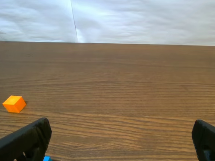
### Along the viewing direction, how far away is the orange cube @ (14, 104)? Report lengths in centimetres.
33 centimetres

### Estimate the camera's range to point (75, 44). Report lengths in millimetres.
632 millimetres

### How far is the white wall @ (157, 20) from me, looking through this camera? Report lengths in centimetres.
54 centimetres

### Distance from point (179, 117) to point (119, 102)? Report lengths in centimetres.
13 centimetres

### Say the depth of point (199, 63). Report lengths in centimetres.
46 centimetres

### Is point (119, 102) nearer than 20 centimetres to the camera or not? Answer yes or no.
no

